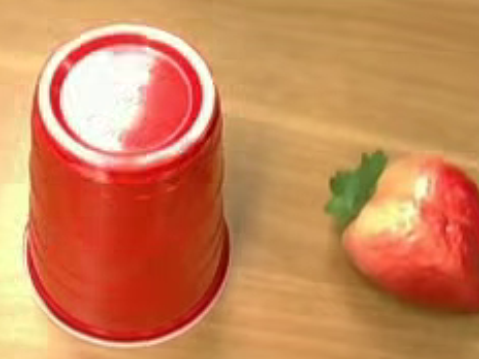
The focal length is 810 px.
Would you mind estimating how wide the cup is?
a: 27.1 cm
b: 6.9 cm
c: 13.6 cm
b
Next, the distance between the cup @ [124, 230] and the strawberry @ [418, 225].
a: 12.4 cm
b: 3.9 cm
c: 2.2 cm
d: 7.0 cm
a
